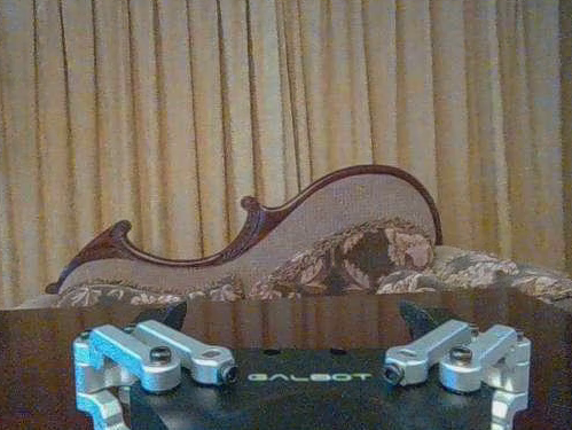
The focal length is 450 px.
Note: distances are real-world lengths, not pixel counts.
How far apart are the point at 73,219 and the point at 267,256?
1.26 m

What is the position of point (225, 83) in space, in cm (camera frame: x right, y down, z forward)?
(-33.0, -71.8, 242.0)

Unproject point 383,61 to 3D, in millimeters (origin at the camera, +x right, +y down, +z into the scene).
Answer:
(533, -841, 2451)

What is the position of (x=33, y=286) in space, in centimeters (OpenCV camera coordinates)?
(-141.7, 40.1, 247.6)

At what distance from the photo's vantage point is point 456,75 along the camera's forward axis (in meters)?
2.45

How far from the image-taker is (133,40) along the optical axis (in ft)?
7.93

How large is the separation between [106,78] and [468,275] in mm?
2080

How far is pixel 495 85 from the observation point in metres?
2.42

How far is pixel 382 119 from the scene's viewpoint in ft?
8.09

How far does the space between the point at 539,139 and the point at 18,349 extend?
2656 millimetres

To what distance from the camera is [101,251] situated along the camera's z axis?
75.57 inches

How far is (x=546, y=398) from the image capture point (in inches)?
15.66

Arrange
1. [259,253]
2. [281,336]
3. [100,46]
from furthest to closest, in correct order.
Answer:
1. [100,46]
2. [259,253]
3. [281,336]

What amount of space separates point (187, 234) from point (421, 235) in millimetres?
1296

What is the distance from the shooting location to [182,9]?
239.9 cm

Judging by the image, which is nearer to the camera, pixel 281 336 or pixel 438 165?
pixel 281 336

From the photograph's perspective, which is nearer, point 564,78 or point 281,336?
point 281,336

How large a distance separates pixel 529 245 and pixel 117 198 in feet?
7.48

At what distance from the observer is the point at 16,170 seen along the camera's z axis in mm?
2435

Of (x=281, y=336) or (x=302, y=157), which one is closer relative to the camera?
(x=281, y=336)

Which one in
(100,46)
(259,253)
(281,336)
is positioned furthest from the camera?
(100,46)

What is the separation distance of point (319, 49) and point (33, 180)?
68.45 inches

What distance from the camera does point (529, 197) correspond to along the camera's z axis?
249.1cm
